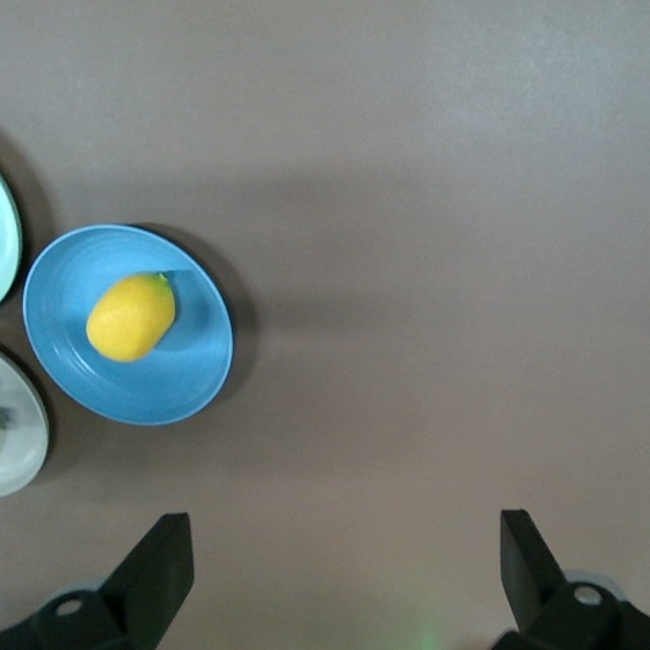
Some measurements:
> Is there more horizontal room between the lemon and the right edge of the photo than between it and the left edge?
Yes.
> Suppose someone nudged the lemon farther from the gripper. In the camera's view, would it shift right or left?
Left.
